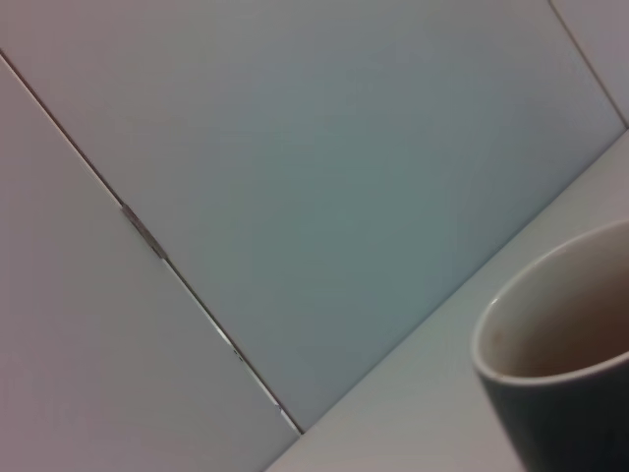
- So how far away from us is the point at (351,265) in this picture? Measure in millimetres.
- About 473 millimetres
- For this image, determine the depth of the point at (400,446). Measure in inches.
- About 14.1 inches
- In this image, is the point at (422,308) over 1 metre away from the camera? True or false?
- False
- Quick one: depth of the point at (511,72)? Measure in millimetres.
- About 533 millimetres
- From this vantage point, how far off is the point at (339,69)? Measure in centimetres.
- About 48.2 centimetres
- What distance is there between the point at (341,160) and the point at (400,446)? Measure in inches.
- About 8.7 inches
